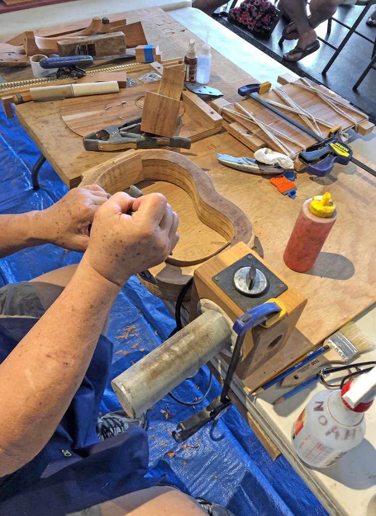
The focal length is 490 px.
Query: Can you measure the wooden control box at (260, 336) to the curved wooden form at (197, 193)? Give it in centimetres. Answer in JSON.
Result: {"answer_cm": 36.3}
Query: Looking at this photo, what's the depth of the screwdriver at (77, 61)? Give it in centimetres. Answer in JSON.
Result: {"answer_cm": 125.7}
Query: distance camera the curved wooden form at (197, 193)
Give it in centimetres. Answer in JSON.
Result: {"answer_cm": 95.0}
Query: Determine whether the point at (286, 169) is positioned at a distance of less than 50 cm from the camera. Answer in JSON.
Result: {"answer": false}
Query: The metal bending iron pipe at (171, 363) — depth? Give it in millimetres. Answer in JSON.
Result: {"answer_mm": 666}
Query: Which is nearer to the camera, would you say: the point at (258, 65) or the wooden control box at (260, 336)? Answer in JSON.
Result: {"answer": "wooden control box at (260, 336)"}
